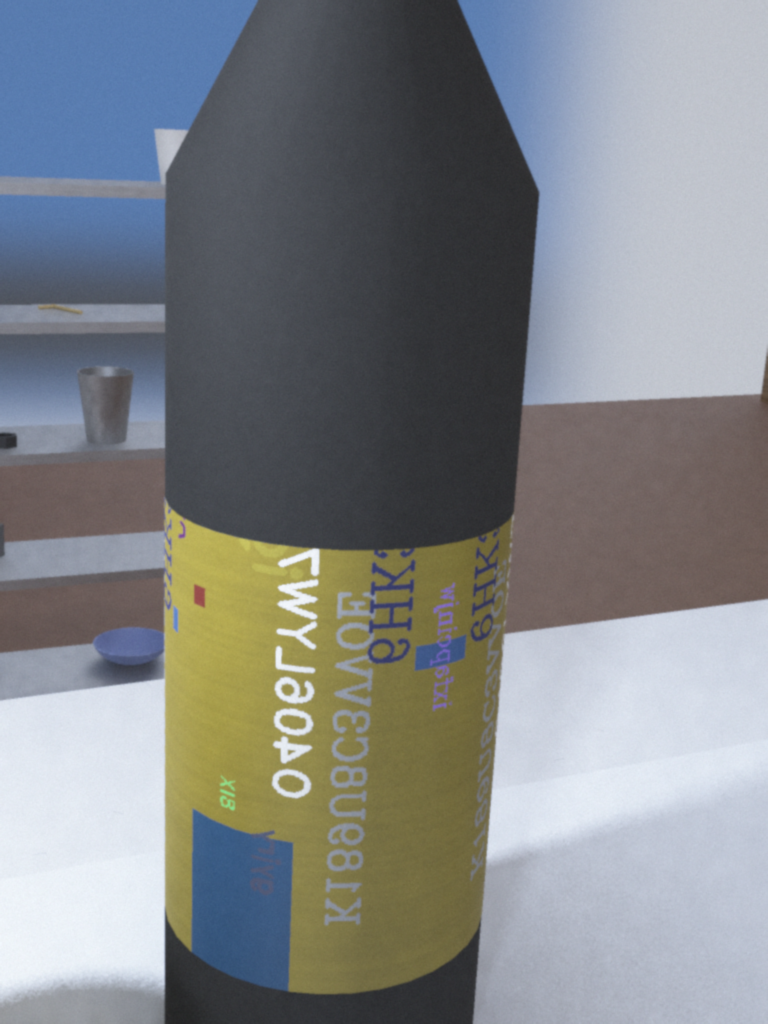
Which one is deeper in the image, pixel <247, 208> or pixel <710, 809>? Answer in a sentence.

Checking pixel <710, 809> against pixel <247, 208>, the farther from the camera turns out to be pixel <710, 809>.

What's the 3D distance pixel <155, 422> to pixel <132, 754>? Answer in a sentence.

The actual distance between pixel <155, 422> and pixel <132, 754> is close to 164.2 cm.

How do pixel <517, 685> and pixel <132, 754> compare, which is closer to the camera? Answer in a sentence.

Of pixel <517, 685> and pixel <132, 754>, the one in front from the camera's view is pixel <132, 754>.

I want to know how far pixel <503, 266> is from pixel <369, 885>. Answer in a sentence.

The 3D distance between pixel <503, 266> and pixel <369, 885> comes to 15.0 cm.

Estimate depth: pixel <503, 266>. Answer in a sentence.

Looking through the camera, pixel <503, 266> is about 28.4 cm away.

